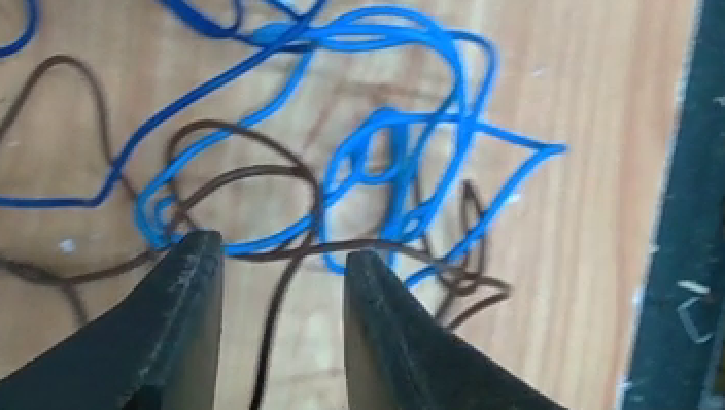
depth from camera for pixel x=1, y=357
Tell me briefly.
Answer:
About 19.2 cm.
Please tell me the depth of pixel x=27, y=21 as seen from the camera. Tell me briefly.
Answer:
About 17.7 cm.
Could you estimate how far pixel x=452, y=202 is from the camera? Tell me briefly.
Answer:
21.0 cm or so.
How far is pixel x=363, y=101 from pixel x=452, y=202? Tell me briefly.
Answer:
About 3.2 cm, straight-line.
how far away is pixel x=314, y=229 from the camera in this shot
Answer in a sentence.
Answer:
I'd estimate 20.3 cm.
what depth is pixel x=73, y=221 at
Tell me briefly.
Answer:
Roughly 18.9 cm.
